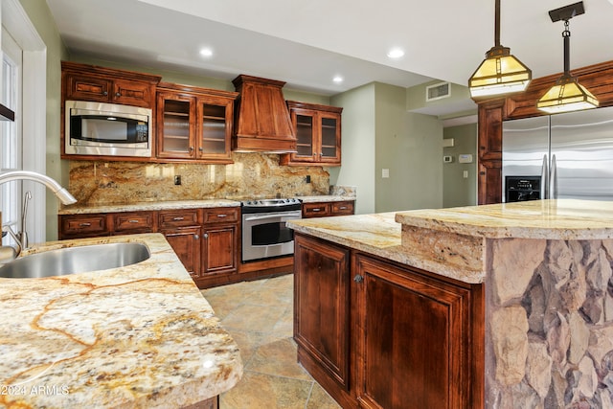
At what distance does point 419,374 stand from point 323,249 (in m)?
0.78

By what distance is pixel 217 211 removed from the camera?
3742 mm

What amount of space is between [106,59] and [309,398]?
12.8 feet

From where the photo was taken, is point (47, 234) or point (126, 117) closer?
point (47, 234)

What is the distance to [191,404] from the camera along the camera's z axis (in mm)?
522

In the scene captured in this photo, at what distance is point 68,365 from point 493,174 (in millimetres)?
4328

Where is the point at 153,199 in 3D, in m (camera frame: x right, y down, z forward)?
(-1.84, -0.06, 4.00)

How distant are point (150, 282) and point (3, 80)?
6.29 ft

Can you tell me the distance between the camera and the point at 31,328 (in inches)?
28.5

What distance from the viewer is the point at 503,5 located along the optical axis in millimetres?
2121

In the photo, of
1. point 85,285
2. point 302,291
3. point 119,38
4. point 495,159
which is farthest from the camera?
point 495,159

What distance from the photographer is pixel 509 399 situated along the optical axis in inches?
46.2

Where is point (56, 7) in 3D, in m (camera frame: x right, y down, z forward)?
(-1.96, -1.55, 2.61)

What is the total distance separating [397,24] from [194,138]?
2.52 m

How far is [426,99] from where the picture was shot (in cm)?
448

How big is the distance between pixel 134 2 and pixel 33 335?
269 centimetres

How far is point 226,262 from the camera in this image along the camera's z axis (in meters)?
3.82

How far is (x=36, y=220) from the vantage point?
2.37 meters

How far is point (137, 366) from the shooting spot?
22.4 inches

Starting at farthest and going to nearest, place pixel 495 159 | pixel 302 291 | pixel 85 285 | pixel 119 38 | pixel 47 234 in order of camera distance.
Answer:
1. pixel 495 159
2. pixel 119 38
3. pixel 47 234
4. pixel 302 291
5. pixel 85 285

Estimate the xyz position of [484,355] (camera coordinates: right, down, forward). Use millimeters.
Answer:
(601, 512, 1124)

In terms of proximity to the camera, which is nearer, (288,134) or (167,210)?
(167,210)

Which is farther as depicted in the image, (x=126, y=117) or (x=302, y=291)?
(x=126, y=117)
